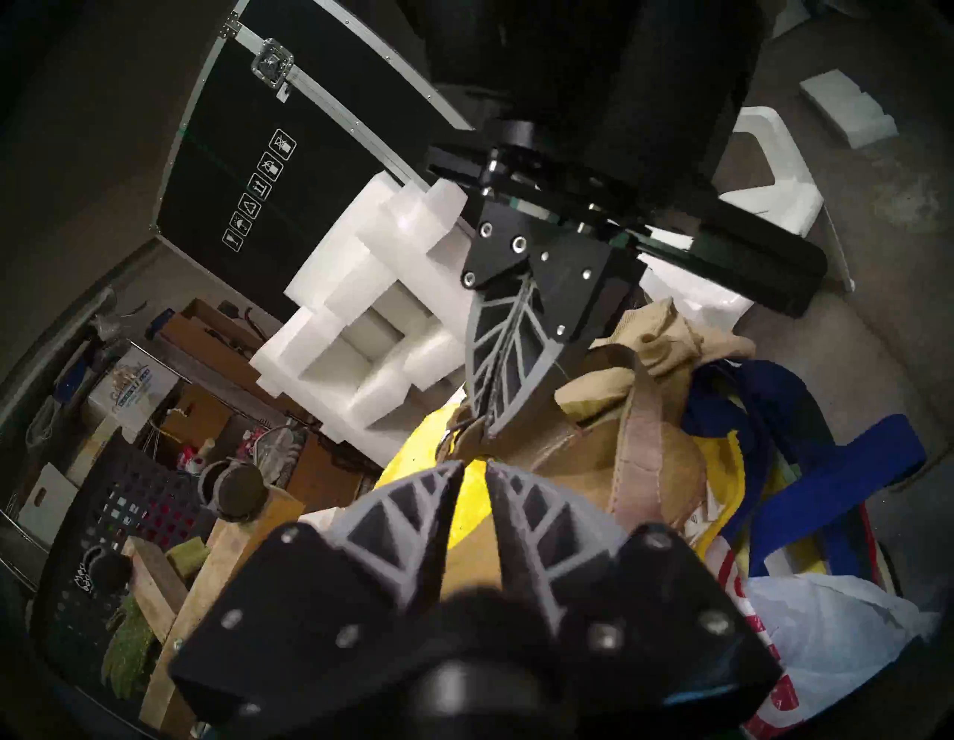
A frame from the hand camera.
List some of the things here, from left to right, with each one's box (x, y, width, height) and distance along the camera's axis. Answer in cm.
1. cardboard box: [86, 347, 93, 96], 163.2 cm
2. wooden plank: [123, 537, 65, 106], 27.3 cm
3. cardboard box: [159, 299, 151, 121], 227.9 cm
4. cardboard box: [161, 384, 72, 65], 178.9 cm
5. white plastic chair: [639, 107, 184, 223], 70.6 cm

